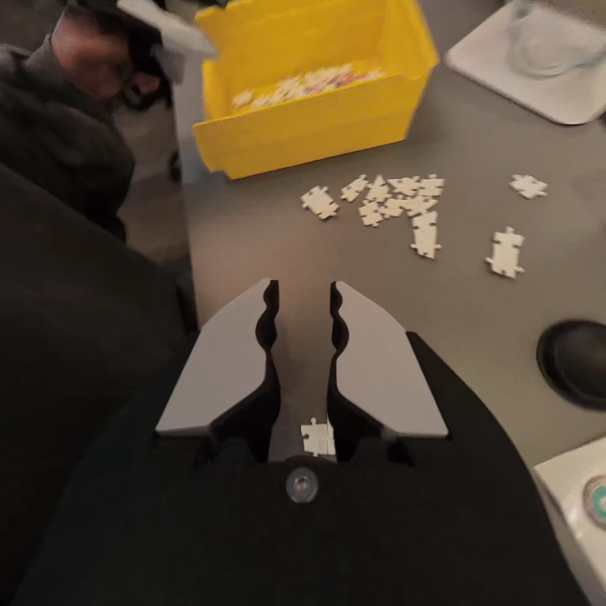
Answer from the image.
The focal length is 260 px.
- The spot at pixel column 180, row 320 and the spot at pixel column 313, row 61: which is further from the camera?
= spot at pixel column 313, row 61
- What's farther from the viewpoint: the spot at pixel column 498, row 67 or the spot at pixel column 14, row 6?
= spot at pixel column 14, row 6
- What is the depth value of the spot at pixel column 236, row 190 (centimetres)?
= 40
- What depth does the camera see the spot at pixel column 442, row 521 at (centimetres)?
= 4
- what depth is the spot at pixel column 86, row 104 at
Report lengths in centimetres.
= 31
